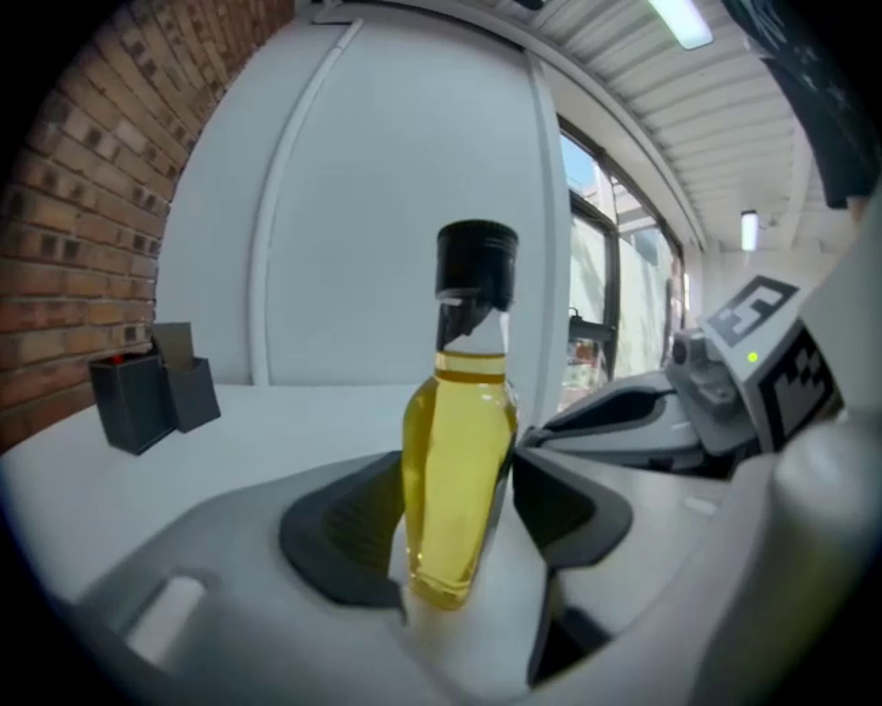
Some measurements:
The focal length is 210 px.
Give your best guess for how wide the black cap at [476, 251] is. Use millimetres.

Something like 34 mm.

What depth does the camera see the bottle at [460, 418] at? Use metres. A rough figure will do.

Roughly 0.09 m from the viewpoint.

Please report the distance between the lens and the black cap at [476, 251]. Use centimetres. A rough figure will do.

Its depth is about 8 cm.

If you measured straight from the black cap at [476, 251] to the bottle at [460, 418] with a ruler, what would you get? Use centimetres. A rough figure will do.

approx 8 cm

